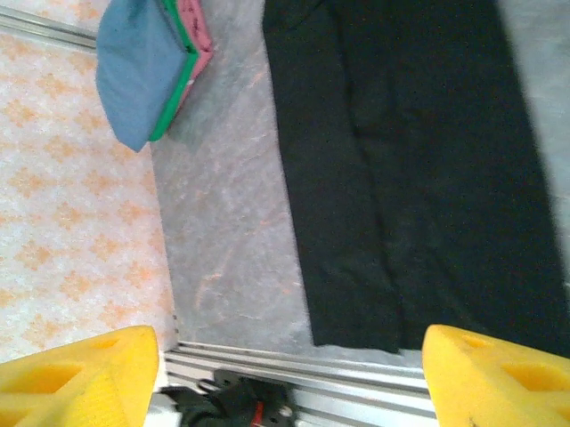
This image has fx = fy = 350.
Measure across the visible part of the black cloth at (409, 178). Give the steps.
True span ~ 26.5 cm
Opposite edges: (288, 196), (538, 159)
Apparent span = sqrt((538 - 288)**2 + (196 - 159)**2) = 253 px
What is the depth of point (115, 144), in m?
0.789
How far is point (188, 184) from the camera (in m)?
0.640
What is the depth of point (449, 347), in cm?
7.8
